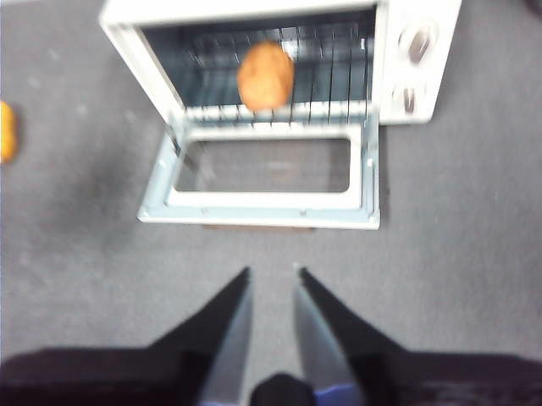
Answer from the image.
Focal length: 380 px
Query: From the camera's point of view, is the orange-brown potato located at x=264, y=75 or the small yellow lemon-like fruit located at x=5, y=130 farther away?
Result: small yellow lemon-like fruit
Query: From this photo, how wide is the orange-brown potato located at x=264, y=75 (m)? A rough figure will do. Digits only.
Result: 0.07
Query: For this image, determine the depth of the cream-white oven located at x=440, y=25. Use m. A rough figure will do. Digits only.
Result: 0.37
